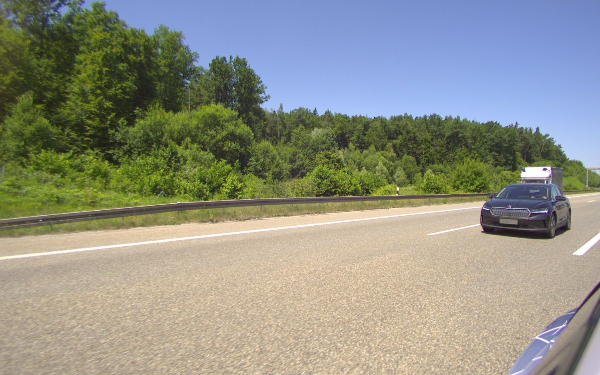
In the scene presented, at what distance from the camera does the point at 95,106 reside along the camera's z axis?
37.9 m

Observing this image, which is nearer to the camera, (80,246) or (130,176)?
(80,246)

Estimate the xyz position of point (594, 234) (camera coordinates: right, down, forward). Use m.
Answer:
(9.12, 1.49, 9.48)

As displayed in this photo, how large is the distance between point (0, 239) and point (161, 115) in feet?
112

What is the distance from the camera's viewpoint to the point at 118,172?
2294 cm

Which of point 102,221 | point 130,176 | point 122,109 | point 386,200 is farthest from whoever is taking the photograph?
point 122,109

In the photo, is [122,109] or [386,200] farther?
[122,109]

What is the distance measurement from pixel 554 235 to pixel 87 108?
44.6m

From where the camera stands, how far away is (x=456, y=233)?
963 centimetres

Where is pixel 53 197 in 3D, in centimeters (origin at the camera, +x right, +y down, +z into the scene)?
(-1013, 55, 1296)

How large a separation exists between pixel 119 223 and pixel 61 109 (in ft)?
146

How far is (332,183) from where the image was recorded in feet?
111

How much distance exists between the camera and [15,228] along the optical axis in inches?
349

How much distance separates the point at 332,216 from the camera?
47.5 ft

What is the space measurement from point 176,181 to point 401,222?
20496 millimetres

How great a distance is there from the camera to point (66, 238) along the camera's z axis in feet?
27.9

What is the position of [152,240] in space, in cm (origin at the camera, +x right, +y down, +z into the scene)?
(-379, 144, 822)

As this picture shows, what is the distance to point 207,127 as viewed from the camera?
41657 mm

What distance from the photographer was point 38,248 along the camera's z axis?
7131 mm

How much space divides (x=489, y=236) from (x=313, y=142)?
165 ft

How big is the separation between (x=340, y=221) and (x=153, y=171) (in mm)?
20699

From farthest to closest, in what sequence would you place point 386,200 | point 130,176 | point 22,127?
point 22,127 → point 130,176 → point 386,200

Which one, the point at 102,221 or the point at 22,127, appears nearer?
the point at 102,221
